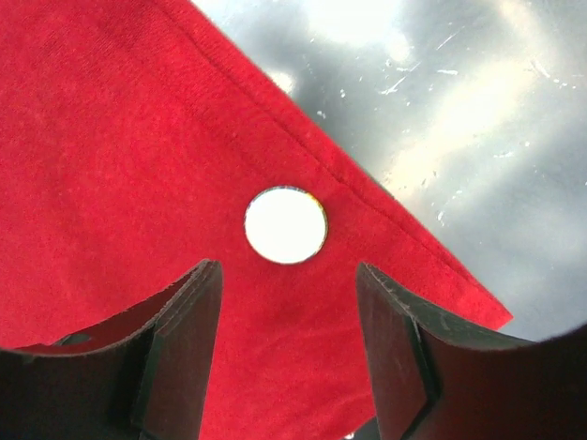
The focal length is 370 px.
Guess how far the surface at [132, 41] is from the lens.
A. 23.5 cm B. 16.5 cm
B.
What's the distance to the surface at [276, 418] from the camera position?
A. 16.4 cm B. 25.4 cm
B.
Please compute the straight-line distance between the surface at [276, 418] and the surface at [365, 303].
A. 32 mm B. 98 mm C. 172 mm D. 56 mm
C.
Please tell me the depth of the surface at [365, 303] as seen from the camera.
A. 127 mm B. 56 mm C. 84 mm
A.
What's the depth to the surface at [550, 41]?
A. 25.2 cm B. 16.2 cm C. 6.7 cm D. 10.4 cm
B.
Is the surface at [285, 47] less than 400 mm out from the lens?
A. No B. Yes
B.
